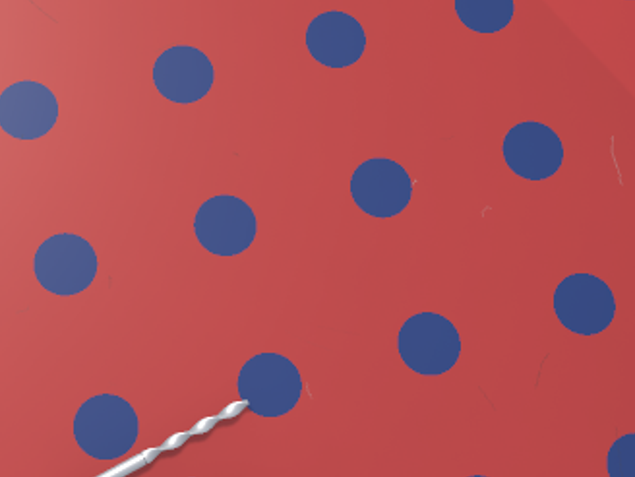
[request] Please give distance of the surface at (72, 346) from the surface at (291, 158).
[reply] 3.4 inches
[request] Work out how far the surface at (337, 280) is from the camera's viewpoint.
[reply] 12.9 inches
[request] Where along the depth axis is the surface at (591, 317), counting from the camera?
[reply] 13.4 inches
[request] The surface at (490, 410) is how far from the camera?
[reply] 12.9 inches
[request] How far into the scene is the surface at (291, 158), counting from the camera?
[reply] 13.1 inches
